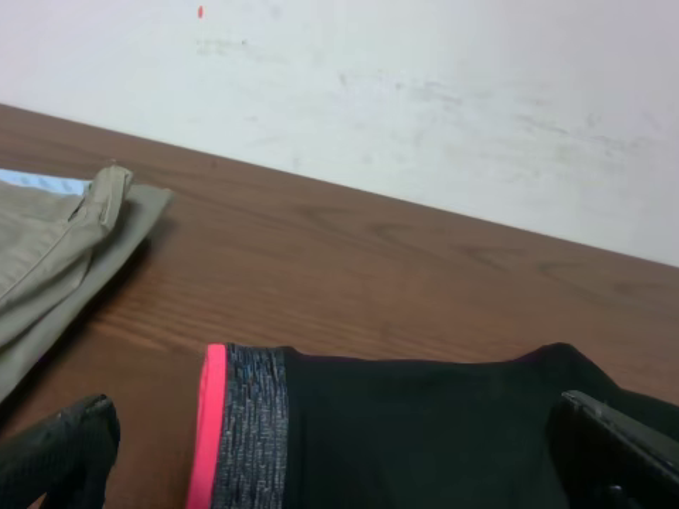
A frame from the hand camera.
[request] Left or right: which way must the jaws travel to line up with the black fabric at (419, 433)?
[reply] right
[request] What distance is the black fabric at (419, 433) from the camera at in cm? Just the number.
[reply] 29.7
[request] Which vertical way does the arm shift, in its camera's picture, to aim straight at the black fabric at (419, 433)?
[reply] down
